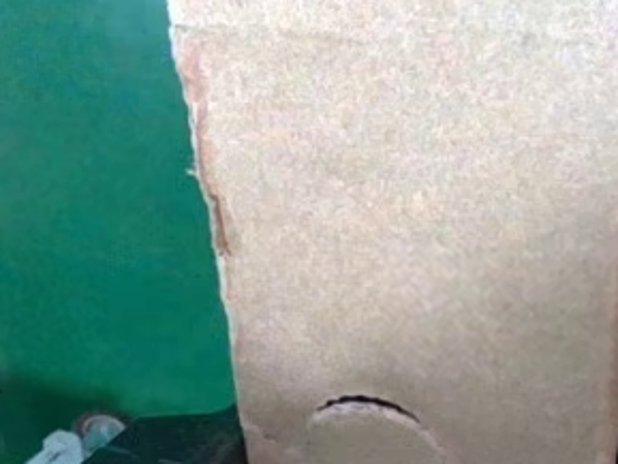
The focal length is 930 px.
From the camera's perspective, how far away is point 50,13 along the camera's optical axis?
48.28 inches

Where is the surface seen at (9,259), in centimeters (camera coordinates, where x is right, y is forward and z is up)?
(-46.6, 146.7, -4.6)

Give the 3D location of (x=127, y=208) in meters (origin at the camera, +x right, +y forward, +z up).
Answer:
(-0.250, 1.309, 0.029)

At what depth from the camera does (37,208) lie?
1.390m

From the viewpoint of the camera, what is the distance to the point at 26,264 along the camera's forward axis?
145.3 centimetres

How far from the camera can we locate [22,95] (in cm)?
130.6

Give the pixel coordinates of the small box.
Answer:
(428, 150)

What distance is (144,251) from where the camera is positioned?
1.330 metres

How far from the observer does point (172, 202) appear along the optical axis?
1268 mm

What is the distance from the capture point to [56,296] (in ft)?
4.776

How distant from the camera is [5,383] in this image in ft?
5.316
